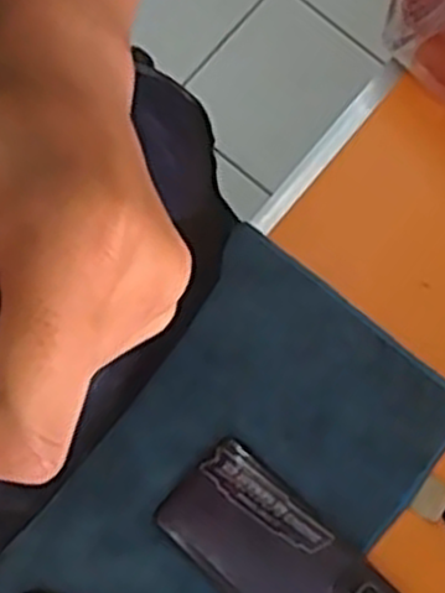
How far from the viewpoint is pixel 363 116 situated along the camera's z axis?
0.680m

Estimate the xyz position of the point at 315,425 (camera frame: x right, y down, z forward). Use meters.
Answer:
(0.064, 0.088, 0.634)

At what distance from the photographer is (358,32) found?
5.217ft

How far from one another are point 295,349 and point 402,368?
0.075m

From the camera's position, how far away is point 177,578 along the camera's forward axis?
24.21 inches

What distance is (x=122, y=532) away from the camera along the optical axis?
62.3 centimetres

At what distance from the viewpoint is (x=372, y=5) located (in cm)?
157.6

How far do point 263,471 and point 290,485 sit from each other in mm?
21

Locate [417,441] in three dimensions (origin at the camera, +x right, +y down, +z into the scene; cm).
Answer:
(13.2, 9.8, 62.4)

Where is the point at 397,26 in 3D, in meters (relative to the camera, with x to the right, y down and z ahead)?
(0.118, -0.182, 0.623)

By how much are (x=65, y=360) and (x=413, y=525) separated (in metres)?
0.478

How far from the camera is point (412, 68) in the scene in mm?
660

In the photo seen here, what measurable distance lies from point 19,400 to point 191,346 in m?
0.468

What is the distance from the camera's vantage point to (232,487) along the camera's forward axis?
622mm

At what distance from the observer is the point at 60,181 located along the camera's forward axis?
194 millimetres

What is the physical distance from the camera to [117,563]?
0.618 m

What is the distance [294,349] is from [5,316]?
0.472 metres
